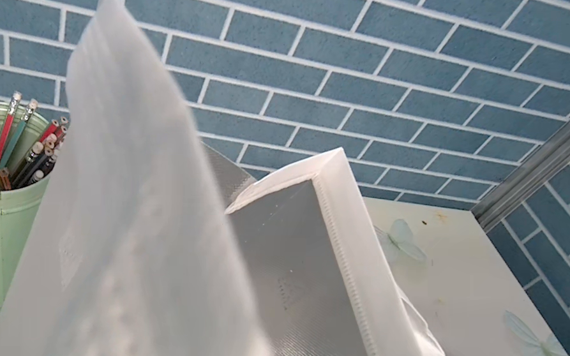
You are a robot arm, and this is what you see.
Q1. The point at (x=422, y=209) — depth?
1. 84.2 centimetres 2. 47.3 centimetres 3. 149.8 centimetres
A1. 1

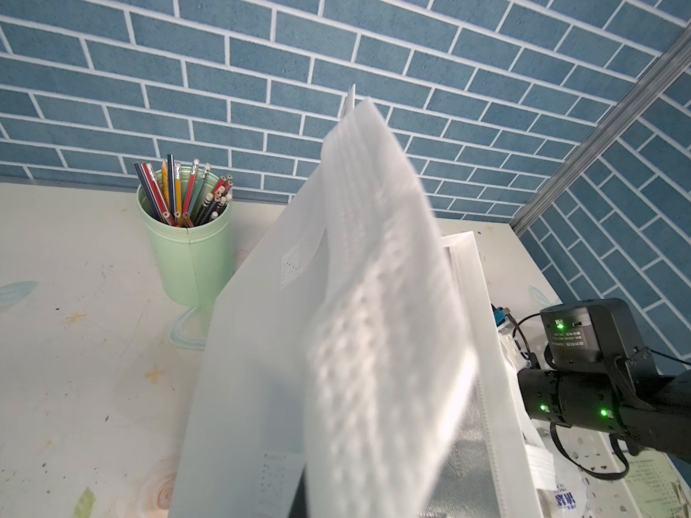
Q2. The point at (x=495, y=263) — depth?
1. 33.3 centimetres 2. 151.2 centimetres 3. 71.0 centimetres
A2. 3

